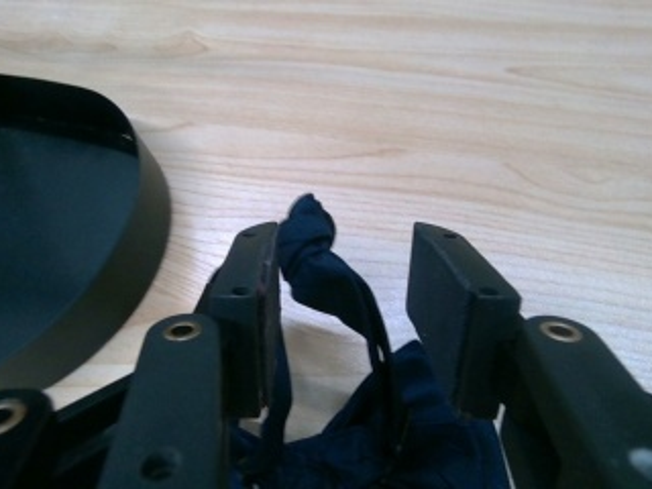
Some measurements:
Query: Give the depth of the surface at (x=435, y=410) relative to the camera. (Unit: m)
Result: 0.121
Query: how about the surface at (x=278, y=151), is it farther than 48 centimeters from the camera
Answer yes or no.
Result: no
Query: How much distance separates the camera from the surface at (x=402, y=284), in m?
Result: 0.172
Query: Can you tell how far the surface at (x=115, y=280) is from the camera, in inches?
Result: 6.4
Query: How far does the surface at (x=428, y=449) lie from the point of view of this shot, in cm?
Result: 11.3
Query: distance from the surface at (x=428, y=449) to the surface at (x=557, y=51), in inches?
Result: 8.1
